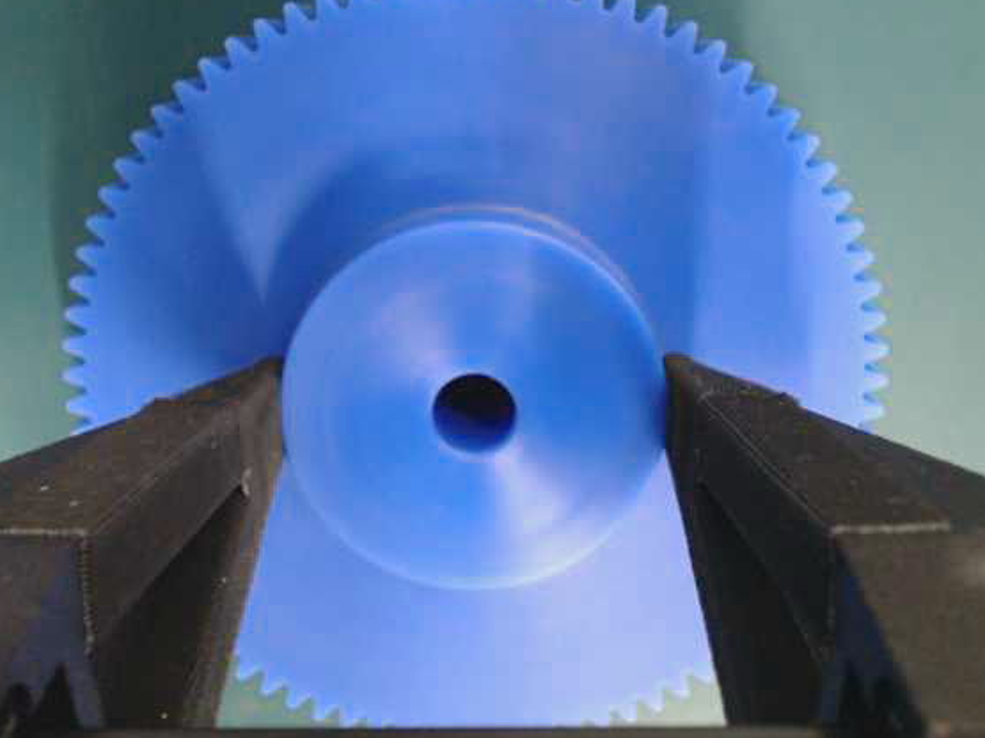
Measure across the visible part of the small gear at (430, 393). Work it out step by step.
True span ≈ 12.1 cm
Edges: (250, 676), (666, 24)
Span in pixels = √((666 - 250)² + (676 - 24)²) = 773 px
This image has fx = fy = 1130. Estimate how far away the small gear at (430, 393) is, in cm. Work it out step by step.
Depth = focal length × true span / span in pixels = 1130 × 12.1 / 773 = 17.7 cm
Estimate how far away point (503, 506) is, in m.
0.16
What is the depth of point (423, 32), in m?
0.16
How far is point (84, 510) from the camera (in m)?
0.10
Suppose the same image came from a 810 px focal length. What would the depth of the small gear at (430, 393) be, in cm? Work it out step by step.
Depth = focal length × true span / span in pixels = 810 × 12.1 / 773 = 12.7 cm
